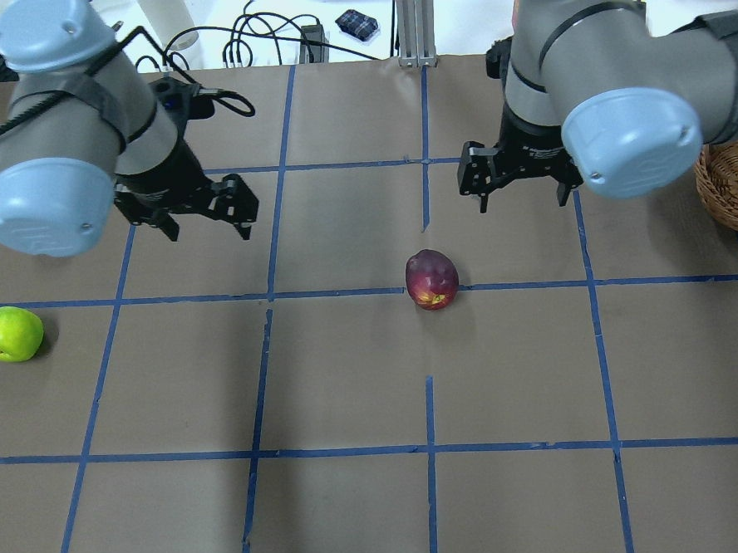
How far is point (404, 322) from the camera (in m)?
0.86
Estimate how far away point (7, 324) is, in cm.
81.3
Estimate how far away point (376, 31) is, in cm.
121.6
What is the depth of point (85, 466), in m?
0.80
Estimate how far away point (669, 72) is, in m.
0.36
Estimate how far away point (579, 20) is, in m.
0.38
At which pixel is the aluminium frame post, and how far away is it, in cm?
(416, 45), 102.6 cm
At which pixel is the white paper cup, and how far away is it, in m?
(169, 18), 1.168 m
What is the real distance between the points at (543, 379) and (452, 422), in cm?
14.3
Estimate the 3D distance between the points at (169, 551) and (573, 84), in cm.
72.7
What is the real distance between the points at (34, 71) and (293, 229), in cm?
53.3
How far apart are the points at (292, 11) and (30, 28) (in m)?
0.95
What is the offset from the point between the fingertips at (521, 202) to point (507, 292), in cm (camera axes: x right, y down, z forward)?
1.4, 10.4, 19.0
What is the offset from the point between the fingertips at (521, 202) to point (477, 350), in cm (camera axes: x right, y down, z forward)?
-3.5, 18.9, 15.8
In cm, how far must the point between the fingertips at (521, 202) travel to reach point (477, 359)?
25.3
